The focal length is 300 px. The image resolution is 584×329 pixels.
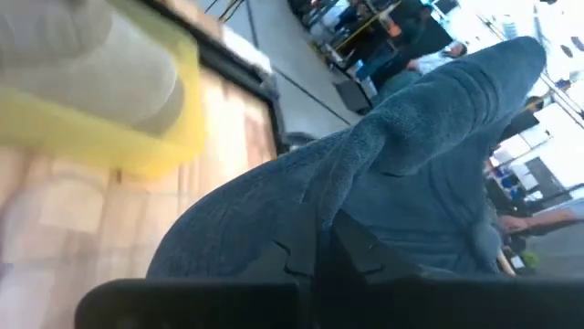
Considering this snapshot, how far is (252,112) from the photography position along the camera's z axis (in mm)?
530

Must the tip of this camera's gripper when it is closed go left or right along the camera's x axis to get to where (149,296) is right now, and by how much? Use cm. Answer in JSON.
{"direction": "left", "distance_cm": 2.7}

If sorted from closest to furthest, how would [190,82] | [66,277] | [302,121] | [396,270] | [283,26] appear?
[396,270]
[66,277]
[190,82]
[302,121]
[283,26]

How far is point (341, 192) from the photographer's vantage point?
0.334 ft

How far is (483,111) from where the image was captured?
0.137 metres

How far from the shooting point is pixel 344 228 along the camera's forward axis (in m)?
0.084

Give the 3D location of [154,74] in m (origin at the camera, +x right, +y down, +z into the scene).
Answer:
(-0.133, -0.089, 0.287)

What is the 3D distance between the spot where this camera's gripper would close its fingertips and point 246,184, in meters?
0.032

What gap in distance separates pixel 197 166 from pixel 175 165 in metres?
0.070

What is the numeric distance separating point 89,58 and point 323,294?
255 mm

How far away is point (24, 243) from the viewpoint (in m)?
0.206

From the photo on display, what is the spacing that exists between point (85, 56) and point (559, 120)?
4.287 metres

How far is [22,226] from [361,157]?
0.804 ft

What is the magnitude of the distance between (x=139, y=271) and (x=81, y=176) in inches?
3.81

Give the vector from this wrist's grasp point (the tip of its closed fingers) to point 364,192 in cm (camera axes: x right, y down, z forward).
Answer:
(2.4, -0.6, 3.0)

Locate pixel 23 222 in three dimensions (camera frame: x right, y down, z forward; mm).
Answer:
(-193, 41, 212)

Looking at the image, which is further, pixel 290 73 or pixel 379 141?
pixel 290 73

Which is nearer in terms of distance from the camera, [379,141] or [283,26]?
[379,141]

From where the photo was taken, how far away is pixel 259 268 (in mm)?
62

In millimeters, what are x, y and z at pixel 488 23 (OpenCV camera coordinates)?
(2454, -1771, 3656)

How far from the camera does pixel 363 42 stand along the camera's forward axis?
441.7 centimetres

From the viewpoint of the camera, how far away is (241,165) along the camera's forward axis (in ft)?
1.413

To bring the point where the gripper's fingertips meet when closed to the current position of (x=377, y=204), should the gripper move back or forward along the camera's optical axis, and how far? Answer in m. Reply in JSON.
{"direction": "forward", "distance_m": 0.033}

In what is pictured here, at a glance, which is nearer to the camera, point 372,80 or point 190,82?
point 190,82

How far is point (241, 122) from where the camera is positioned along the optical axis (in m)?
0.486

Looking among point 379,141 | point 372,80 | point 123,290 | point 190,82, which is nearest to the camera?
point 123,290

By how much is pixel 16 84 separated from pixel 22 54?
2.1cm
